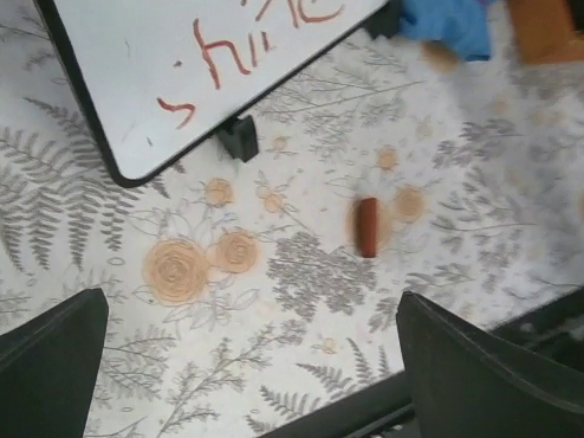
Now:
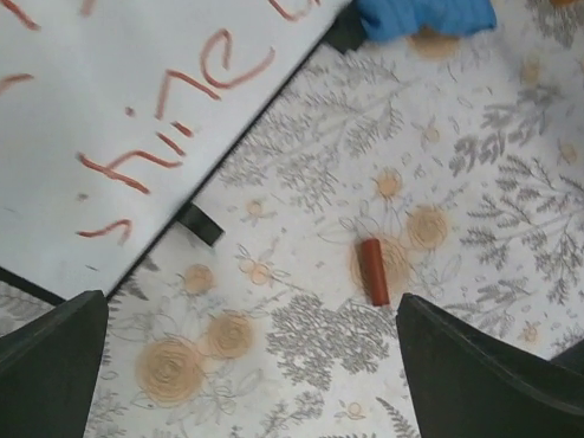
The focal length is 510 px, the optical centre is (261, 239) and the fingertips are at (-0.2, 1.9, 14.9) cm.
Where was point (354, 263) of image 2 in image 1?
[350, 216]
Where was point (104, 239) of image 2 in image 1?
[170, 116]
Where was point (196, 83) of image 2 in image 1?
[291, 4]
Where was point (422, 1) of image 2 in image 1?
[453, 16]
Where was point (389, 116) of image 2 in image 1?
[397, 103]
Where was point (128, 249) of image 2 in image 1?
[180, 137]
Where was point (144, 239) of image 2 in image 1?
[194, 134]
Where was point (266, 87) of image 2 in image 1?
[328, 35]
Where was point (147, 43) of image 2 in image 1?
out of view
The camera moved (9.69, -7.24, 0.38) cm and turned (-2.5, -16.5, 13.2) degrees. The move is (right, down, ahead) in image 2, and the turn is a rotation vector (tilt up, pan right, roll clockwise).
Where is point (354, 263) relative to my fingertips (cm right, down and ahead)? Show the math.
Same point in image 1: (350, 216)
Lens distortion: small
Corrected for the turn = (350, 216) rotated by (2.5, 16.5, -13.2) degrees = (502, 150)
Parallax in x = 502 - 354 = 148 px
Pixels from centre = 502 - 261 = 241 px
Depth = (focal length × move right - pixels from centre × move ahead) / parallax = (510 × 9.69 - 241 × 0.38) / 148 = (4941.9 - 91.58) / 148 = 4850.32 / 148 = 32.8 cm
Right of the camera = (x - centre x) × depth / focal length = (354 - 261) × 32.8 / 510 = 6.0 cm
Down from the camera = (y - centre y) × depth / focal length = (263 - 239) × 32.8 / 510 = 1.5 cm
From the fingertips = (right, down, depth) - fingertips = (6.0, 1.5, 32.8) - (-0.2, 1.9, 14.9) = (6.2, -0.4, 17.9) cm
Between the fingers? no
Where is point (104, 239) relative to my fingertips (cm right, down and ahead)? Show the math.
Same point in image 1: (170, 116)
Lens distortion: small
Corrected for the turn = (170, 116) rotated by (2.5, 16.5, -13.2) degrees = (288, 102)
Parallax in x = 288 - 104 = 184 px
Pixels from centre = 288 - 261 = 27 px
Depth = (focal length × move right - pixels from centre × move ahead) / parallax = (510 × 9.69 - 27 × 0.38) / 184 = (4941.9 - 10.26) / 184 = 4931.64 / 184 = 26.8 cm
Right of the camera = (x - centre x) × depth / focal length = (104 - 261) × 26.8 / 510 = -8.3 cm
Down from the camera = (y - centre y) × depth / focal length = (239 - 239) × 26.8 / 510 = 0.0 cm
From the fingertips = (right, down, depth) - fingertips = (-8.3, 0.0, 26.8) - (-0.2, 1.9, 14.9) = (-8.1, -1.9, 11.9) cm
Between the fingers? no
